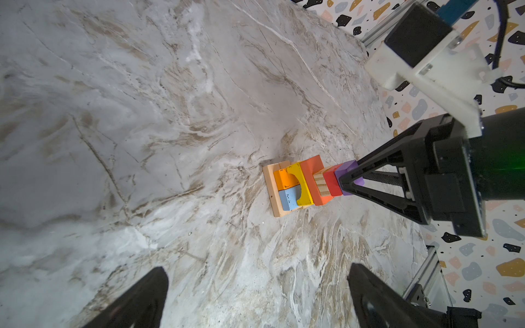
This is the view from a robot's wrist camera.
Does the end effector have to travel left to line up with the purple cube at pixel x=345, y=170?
no
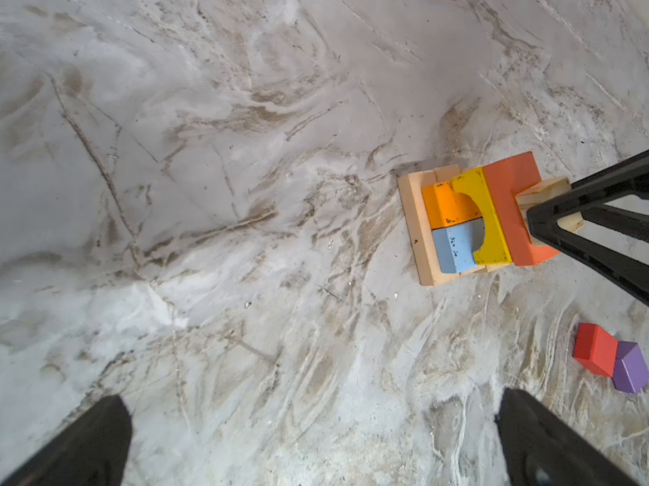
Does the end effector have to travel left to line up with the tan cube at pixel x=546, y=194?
no
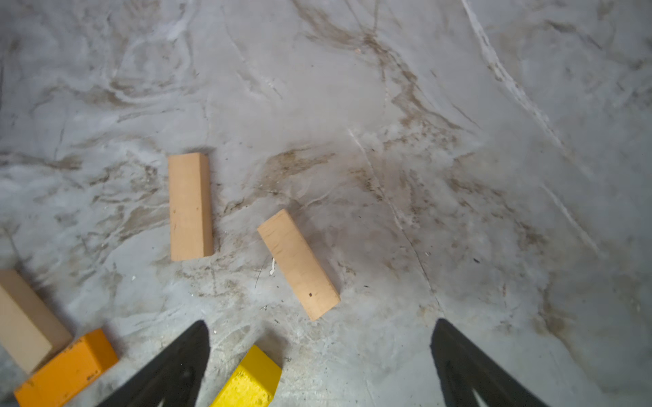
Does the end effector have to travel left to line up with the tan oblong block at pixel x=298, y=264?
yes
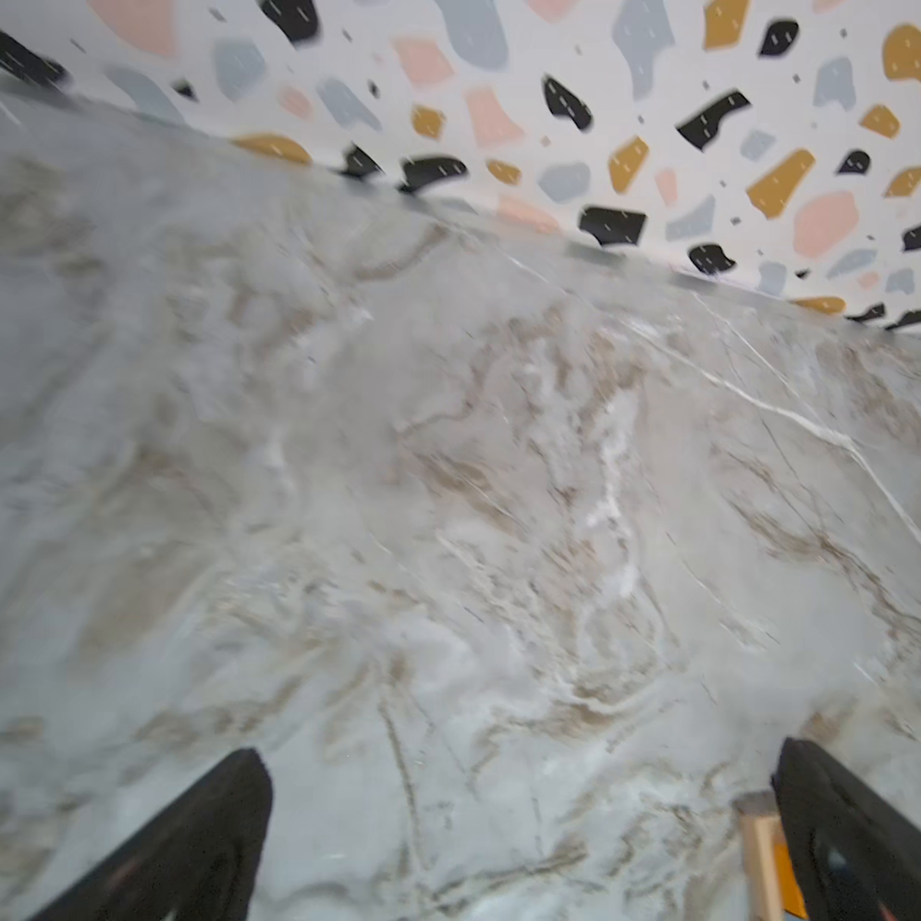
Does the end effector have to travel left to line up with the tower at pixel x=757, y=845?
no
